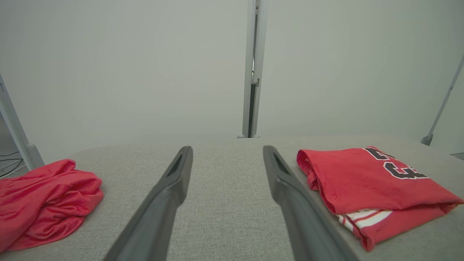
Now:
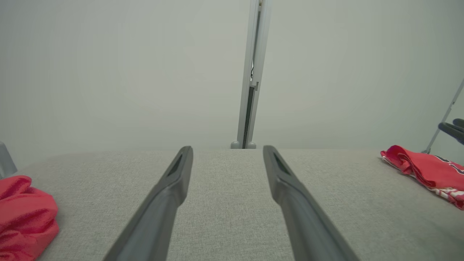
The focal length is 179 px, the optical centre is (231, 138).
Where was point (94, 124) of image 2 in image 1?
[114, 124]
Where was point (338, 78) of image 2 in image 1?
[334, 70]
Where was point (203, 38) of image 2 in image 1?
[207, 42]
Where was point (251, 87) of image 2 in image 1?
[252, 84]
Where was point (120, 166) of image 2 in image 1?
[143, 153]
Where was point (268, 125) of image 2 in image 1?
[271, 118]
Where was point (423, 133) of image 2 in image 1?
[424, 120]
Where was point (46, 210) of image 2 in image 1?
[94, 179]
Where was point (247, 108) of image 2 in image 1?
[250, 103]
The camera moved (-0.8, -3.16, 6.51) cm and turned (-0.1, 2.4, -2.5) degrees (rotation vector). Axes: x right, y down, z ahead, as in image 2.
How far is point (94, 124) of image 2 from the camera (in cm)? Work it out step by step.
Same point in image 1: (114, 124)
Lens distortion: small
Corrected for the turn = (114, 124) rotated by (0.1, -2.4, 2.5) degrees = (104, 118)
Disparity in x = 104 - 94 = 10 px
Pixels from centre = 104 - 231 = -127 px
Depth = (focal length * move right - pixels from centre * move ahead) / disparity = (179 * (-0.8) - (-127) * 6.51) / 10 = (-143.2 - (-826.77)) / 10 = 683.57 / 10 = 68.4 cm
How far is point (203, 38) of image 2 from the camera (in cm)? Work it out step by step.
Same point in image 1: (207, 42)
Lens distortion: small
Corrected for the turn = (207, 42) rotated by (0.1, -2.4, 2.5) degrees = (204, 40)
Disparity in y = 40 - 38 = 2 px, too small to triangulate
Depth by eye ≈ 61.6 cm
